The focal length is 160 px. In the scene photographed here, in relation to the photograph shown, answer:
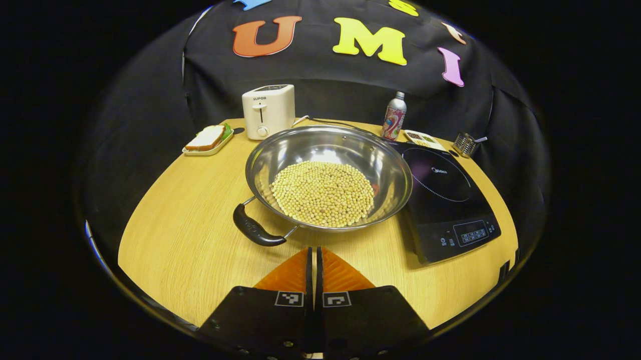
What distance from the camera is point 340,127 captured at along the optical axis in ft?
0.993

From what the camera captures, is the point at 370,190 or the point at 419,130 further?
the point at 419,130

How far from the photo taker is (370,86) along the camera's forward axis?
0.547 m

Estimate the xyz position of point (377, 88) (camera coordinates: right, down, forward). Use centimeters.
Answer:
(25.6, -47.3, 55.1)

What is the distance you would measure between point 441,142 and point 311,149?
0.555 metres

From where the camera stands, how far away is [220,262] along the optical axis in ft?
0.522

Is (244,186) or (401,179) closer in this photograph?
(401,179)

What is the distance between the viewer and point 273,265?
17.0 centimetres

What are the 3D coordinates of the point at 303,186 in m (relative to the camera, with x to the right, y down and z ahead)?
(-0.026, 0.006, 0.268)

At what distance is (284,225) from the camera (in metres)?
0.218

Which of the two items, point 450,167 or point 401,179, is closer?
point 401,179

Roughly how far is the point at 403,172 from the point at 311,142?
18.8 cm

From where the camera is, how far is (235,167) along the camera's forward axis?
31.2 cm

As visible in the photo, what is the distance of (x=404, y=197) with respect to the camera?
18.1 centimetres

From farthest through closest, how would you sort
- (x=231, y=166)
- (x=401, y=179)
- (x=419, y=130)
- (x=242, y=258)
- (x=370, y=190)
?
(x=419, y=130), (x=231, y=166), (x=370, y=190), (x=401, y=179), (x=242, y=258)

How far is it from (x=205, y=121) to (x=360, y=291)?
882mm

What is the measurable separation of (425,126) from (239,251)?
926mm

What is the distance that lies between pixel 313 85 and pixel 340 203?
0.583 metres

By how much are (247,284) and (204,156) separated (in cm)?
36.5

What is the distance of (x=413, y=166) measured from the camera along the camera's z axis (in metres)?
0.272

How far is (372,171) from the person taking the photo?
11.28 inches

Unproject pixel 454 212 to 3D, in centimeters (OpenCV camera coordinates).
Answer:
(21.8, 5.3, 18.7)

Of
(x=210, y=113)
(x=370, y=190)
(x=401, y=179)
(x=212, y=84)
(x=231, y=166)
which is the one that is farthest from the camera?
(x=210, y=113)
